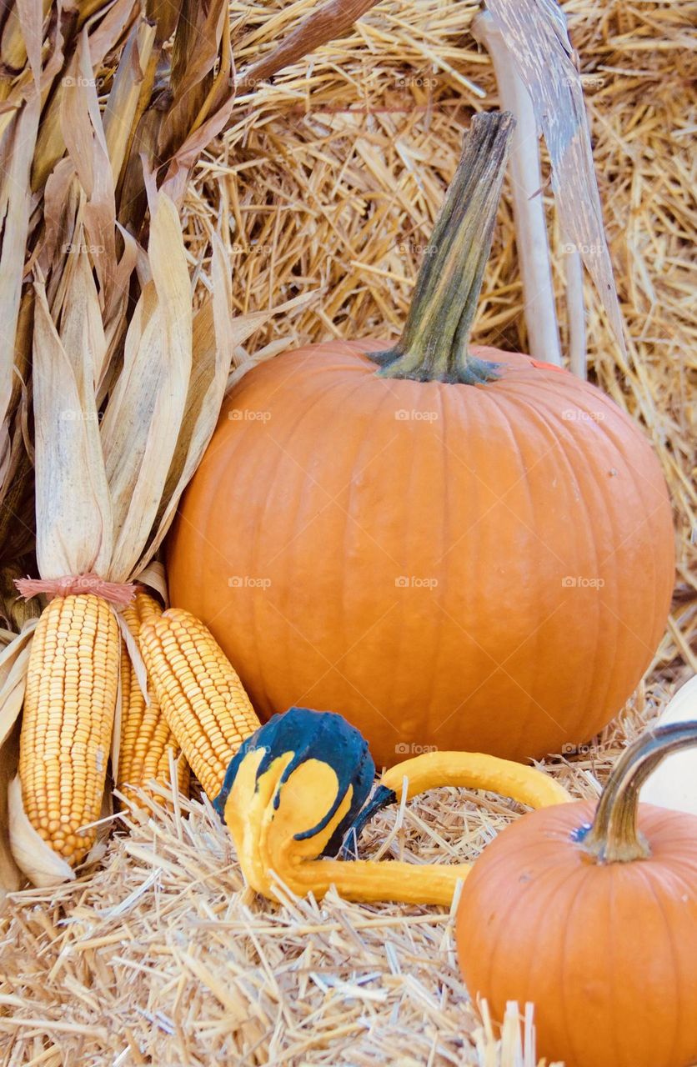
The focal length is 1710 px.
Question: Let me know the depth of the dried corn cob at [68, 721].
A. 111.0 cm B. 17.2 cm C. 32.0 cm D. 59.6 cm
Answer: A.

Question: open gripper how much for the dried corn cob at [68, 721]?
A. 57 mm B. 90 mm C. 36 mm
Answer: A.

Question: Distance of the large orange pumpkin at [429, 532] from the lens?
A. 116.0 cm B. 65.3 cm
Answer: A.

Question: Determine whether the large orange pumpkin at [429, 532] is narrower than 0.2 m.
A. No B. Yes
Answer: A.

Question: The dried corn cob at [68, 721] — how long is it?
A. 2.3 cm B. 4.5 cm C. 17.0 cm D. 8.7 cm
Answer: C.

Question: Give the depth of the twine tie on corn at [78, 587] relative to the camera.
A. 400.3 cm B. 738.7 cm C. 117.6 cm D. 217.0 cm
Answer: C.

